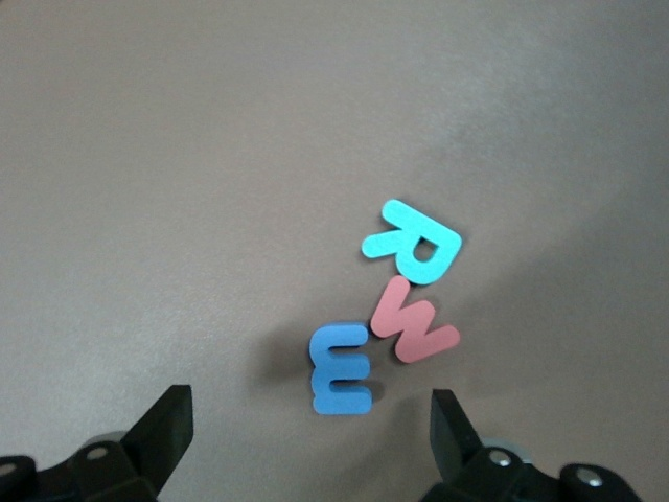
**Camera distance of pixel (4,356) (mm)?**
Depth: 190 millimeters.

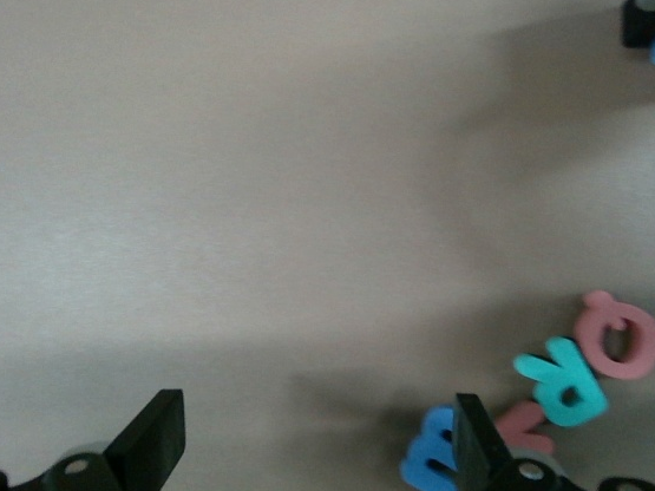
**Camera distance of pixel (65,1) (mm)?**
Depth: 241 millimeters.

